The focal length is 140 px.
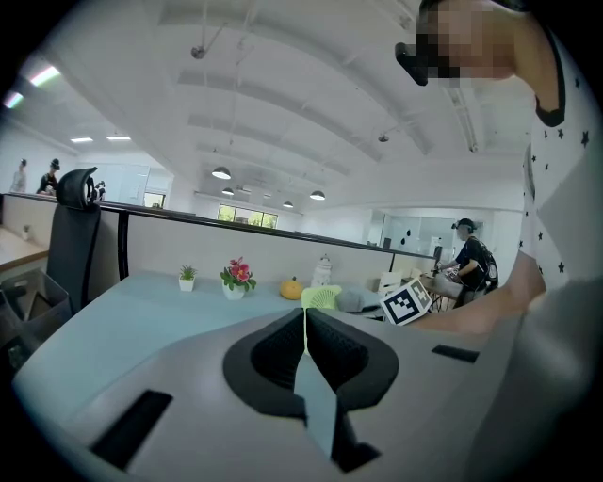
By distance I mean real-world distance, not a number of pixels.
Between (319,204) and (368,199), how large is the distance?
2.191 meters

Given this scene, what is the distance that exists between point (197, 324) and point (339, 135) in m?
4.077

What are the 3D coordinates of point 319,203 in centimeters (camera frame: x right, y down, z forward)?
(74.9, -145.0, 591.6)

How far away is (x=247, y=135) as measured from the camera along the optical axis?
3.225m

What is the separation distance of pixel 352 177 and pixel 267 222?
3.736 m

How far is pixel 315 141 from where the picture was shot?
3485mm

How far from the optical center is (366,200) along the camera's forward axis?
428.2cm

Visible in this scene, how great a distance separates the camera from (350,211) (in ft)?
16.240

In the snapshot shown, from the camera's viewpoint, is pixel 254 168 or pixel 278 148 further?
pixel 254 168

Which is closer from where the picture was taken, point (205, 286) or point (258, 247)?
point (205, 286)

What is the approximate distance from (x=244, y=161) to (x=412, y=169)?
16.568 feet

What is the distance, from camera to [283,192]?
229.49 inches

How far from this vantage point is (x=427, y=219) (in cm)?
376.5

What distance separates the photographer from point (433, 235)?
3.524 meters

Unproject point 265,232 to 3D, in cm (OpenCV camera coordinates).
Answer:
(-17.4, -2.7, 65.5)

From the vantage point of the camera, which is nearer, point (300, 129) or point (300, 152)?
point (300, 129)

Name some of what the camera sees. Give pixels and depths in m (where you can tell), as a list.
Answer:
- white jar (322,270): 0.596 m
- small plant (187,276): 0.419 m
- green fan (320,297): 0.332 m
- marker cube (407,302): 0.212 m
- pale blue table (132,315)
- grey cloth (354,299): 0.327 m

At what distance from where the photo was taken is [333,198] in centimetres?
556.6
